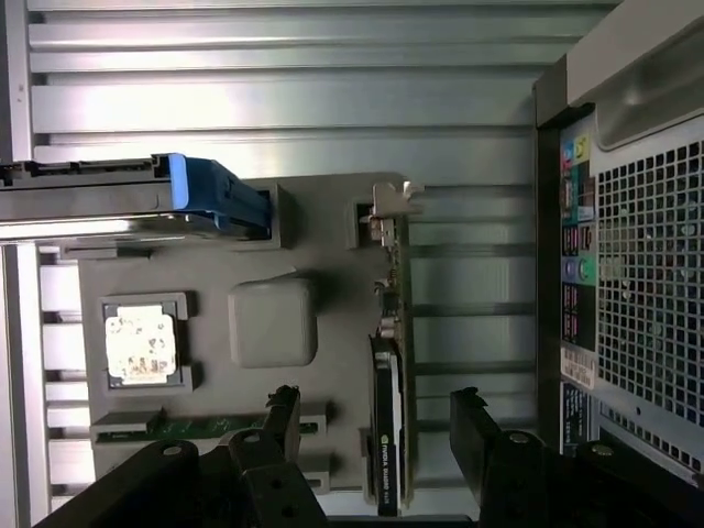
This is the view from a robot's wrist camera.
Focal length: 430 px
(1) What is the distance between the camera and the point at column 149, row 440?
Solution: Looks like 0.262 m.
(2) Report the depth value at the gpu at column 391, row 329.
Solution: Around 0.218 m.
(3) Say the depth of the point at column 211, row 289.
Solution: Around 0.289 m.
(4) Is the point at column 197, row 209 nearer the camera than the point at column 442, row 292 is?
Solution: yes
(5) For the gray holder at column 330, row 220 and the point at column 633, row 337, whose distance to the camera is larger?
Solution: The gray holder at column 330, row 220, by depth.
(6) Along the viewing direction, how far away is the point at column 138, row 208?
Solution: The camera is 0.136 m from the point at column 138, row 208.
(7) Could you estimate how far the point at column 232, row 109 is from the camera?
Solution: It's about 0.290 m away.
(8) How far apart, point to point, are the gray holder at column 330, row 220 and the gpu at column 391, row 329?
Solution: 0.099 m
